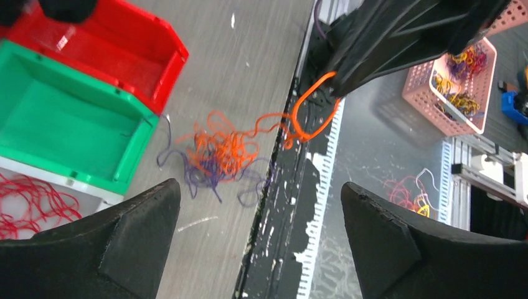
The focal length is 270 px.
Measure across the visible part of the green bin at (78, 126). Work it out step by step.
Real size ≈ 12.1 cm
Edge pixels: (43, 169), (83, 73)
Apparent size = √((83 - 43)² + (169 - 73)²) = 104 px
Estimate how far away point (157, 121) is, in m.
0.396
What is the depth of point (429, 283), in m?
0.069
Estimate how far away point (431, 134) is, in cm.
70.4
